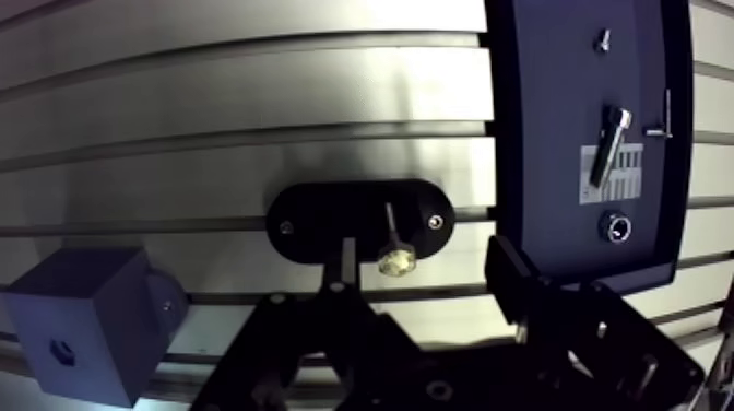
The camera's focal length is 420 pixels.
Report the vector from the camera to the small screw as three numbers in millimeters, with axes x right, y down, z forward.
(144, -97, 196)
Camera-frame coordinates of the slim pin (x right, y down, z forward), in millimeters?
(20, 11, 212)
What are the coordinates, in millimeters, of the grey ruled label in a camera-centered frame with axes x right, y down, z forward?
(163, -18, 224)
